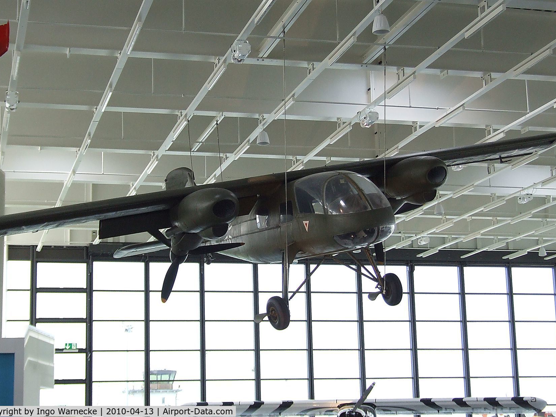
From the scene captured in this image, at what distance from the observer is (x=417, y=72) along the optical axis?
8.89m

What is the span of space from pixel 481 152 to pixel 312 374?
41.5 ft

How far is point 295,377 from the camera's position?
1967cm

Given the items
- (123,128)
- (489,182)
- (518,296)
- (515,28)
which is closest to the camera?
(515,28)

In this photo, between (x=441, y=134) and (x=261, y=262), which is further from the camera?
(x=441, y=134)

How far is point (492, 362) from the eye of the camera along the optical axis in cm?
2113

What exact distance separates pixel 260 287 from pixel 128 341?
4.17 meters

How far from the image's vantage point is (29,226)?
6.86 m

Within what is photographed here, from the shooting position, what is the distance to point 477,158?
855 cm

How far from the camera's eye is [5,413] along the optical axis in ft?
13.4

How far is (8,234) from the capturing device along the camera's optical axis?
267 inches

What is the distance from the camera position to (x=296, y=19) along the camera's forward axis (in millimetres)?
7670

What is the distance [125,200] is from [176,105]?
3.18 metres

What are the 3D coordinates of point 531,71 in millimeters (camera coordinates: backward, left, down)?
(-9083, -3441, -1862)

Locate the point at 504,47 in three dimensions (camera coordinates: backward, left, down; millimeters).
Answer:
(-8815, -2980, -2127)

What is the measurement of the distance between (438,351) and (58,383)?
1140cm

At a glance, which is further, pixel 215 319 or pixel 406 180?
pixel 215 319

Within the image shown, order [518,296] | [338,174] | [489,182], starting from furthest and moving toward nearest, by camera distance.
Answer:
1. [518,296]
2. [489,182]
3. [338,174]

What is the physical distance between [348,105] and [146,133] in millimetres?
3592

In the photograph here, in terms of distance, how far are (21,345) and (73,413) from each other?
776 mm

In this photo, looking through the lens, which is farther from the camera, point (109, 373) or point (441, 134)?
point (109, 373)

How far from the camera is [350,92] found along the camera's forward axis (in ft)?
33.6

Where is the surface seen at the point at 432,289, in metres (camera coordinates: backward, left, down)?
(-21.36, -4.95, 2.59)
